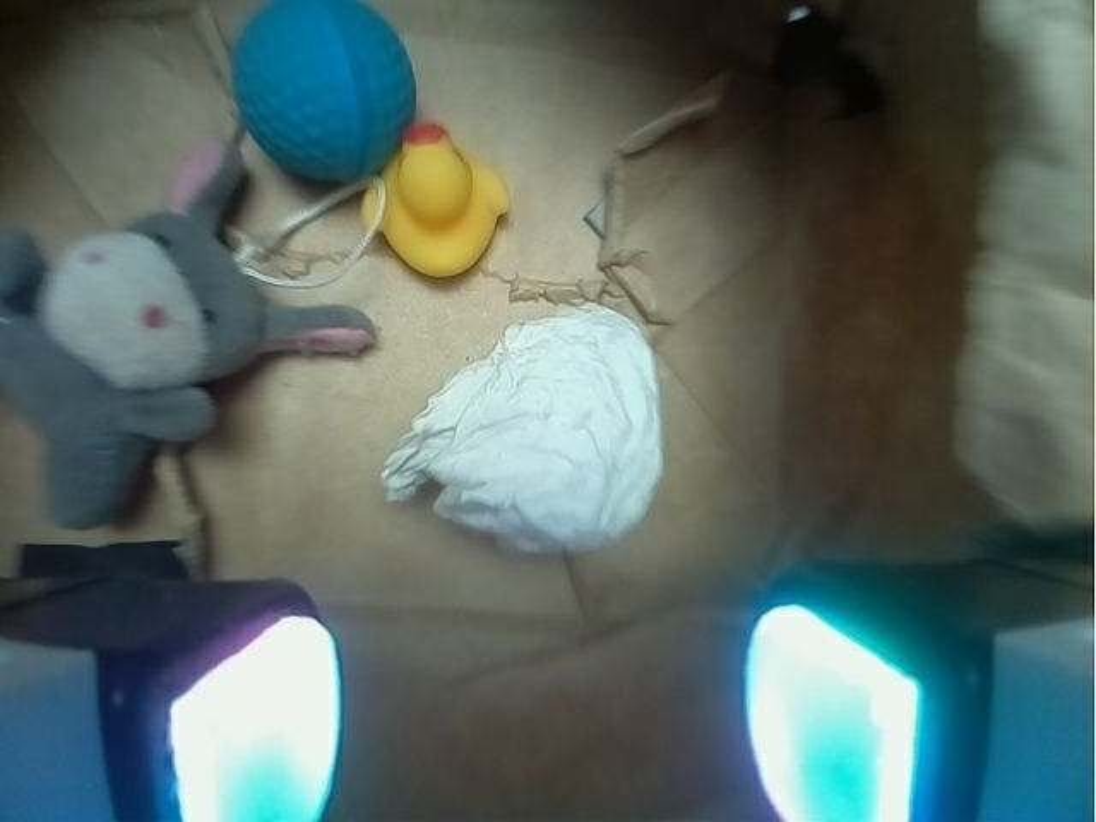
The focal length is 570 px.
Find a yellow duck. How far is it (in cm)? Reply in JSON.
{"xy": [437, 208], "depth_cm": 12.8}
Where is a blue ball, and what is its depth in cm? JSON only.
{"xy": [324, 86], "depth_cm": 11.0}
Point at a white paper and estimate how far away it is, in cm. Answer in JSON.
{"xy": [543, 427], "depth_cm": 11.2}
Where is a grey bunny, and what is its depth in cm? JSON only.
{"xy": [119, 350], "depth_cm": 9.9}
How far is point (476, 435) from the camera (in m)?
0.113
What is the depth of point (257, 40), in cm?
11.0
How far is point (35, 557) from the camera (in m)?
0.132
